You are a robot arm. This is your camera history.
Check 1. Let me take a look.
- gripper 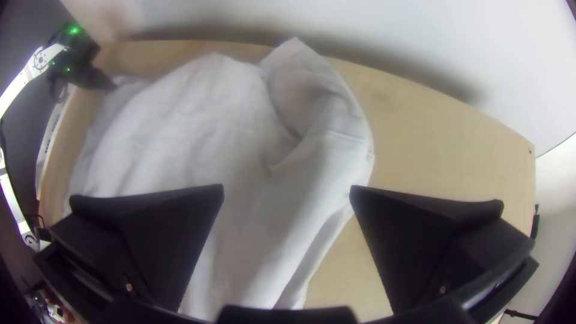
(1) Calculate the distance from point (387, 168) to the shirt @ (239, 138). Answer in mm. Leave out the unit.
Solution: 161
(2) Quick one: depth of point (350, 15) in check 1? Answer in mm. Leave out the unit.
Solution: 288
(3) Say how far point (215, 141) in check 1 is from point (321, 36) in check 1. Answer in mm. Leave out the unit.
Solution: 281
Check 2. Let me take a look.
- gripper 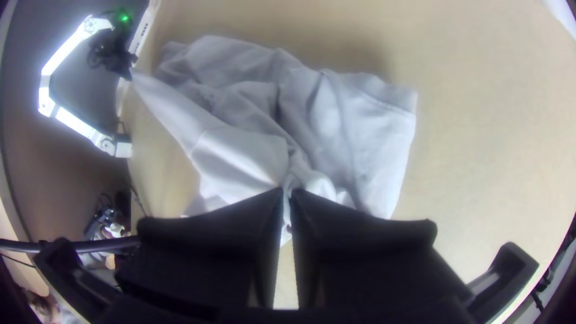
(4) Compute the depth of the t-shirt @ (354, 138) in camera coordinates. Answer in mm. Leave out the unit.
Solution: 136
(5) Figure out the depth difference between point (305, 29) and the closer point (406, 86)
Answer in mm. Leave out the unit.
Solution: 62
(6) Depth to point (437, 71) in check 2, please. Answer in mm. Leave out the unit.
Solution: 151
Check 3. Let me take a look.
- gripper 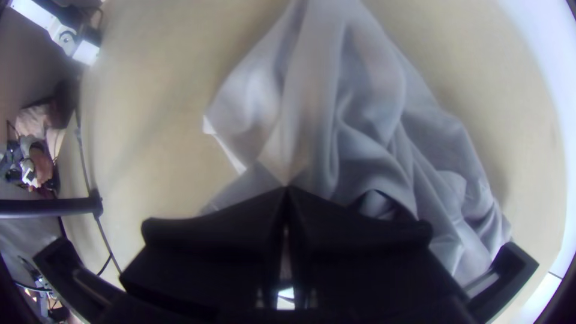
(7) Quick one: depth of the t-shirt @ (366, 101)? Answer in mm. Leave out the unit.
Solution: 152
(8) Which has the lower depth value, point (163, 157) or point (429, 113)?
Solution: point (429, 113)
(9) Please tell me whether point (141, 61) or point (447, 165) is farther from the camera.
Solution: point (141, 61)
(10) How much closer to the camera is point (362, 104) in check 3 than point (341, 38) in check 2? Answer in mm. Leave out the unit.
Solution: 52
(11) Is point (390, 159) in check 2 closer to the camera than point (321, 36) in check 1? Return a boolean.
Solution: True
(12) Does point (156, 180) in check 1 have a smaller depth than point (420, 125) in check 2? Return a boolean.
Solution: False
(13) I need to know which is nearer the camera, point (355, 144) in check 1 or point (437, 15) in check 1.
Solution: point (355, 144) in check 1
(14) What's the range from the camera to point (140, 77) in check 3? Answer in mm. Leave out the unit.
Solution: 222
